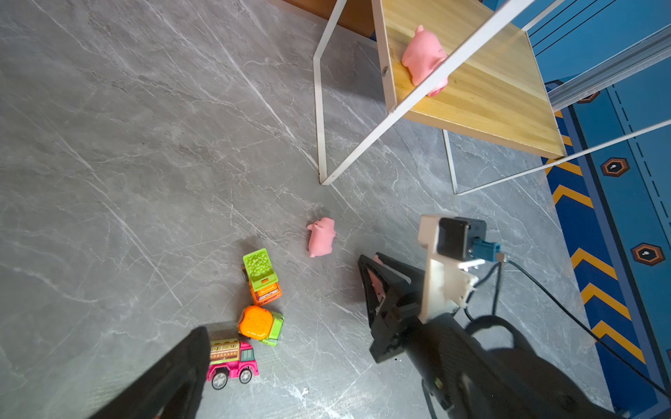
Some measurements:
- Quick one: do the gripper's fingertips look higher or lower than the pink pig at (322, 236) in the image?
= Lower.
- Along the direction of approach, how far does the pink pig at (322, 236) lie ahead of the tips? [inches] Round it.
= 7
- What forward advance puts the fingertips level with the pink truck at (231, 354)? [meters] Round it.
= 0.08
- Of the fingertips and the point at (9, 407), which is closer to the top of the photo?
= The fingertips.
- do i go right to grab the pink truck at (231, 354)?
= No.
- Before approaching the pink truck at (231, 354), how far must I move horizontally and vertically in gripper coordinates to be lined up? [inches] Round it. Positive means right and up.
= -3, -5
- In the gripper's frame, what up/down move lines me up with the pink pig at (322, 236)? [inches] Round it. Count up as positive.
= -3
